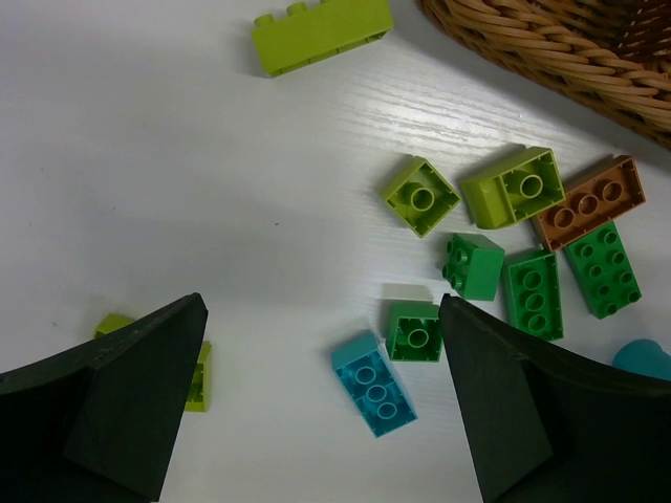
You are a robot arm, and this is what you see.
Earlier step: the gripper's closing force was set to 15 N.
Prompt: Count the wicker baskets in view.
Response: There is one wicker basket.

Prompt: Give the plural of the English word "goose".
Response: The plural of "goose" is "geese".

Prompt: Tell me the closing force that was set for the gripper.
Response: 15 N

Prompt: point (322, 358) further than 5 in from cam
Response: Yep

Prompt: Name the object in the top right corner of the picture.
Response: It is a woven wicker basket.

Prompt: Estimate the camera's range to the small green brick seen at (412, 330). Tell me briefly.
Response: The small green brick seen at (412, 330) sits about 9.8 in away.

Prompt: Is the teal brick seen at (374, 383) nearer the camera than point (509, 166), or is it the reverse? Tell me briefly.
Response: That would be point (509, 166).

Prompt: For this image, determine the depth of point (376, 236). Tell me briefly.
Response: I'd say 9.8 in.

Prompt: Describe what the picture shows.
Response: Two dark gripper fingers reach over a pale tabletop scattered with lime, green, blue and brown toy building bricks, with part of a woven basket at the top right.

